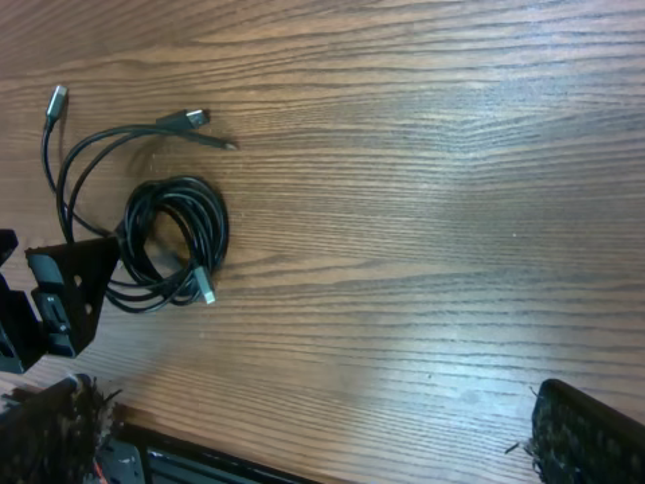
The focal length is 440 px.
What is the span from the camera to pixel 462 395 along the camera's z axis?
11.89 inches

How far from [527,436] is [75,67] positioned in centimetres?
46.4

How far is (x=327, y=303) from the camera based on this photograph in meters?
0.330

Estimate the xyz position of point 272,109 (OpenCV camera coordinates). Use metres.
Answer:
(-0.036, -0.095, 0.311)

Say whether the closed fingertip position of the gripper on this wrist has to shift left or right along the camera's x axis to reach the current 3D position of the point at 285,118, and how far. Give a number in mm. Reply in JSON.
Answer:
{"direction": "left", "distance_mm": 26}

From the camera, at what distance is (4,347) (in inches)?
9.58

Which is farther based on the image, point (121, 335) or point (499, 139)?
point (121, 335)

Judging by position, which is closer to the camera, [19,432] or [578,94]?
[19,432]

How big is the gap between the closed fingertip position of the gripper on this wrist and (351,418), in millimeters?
275

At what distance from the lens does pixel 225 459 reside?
41.4cm

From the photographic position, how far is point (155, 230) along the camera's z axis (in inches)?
15.29

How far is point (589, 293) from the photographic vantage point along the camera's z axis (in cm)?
25.2

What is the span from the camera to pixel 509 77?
0.796 feet

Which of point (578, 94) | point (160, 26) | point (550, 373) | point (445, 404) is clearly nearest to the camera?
point (578, 94)

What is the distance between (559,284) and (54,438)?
262 mm

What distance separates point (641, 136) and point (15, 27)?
0.508 meters

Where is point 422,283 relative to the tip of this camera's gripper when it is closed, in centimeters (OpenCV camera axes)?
(6.7, -0.7, 19.9)

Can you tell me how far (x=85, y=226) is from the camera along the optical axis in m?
0.424

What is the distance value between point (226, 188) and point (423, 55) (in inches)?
6.90

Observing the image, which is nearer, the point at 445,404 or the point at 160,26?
the point at 445,404

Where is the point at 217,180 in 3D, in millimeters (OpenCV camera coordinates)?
(-83, -49, 346)

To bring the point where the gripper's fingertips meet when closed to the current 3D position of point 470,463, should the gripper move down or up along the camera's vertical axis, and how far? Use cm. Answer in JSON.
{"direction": "down", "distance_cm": 12.5}

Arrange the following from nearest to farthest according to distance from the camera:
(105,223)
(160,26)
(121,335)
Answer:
(160,26)
(105,223)
(121,335)

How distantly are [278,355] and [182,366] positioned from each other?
11.5cm

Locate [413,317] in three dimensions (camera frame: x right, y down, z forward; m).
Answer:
(0.063, 0.053, 0.303)

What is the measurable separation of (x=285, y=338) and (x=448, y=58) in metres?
0.236

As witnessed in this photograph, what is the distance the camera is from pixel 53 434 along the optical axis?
2.95 inches
